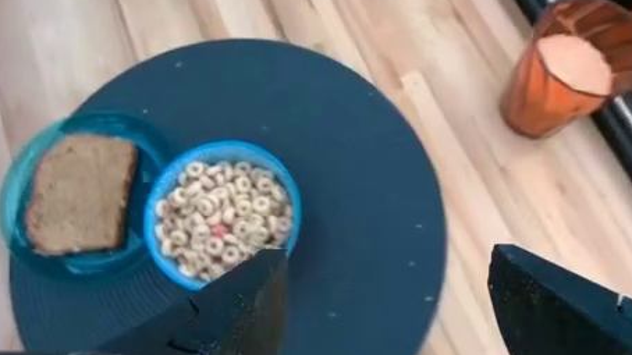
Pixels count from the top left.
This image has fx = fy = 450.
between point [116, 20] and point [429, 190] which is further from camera Point [116, 20]
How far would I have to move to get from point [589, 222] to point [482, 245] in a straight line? 10.6 cm
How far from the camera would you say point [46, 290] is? 39.9 cm
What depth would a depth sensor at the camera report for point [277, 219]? 36.5 cm
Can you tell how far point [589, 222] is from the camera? 39.9 cm
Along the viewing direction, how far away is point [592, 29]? 35.8 cm
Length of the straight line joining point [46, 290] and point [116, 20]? 27.2 cm
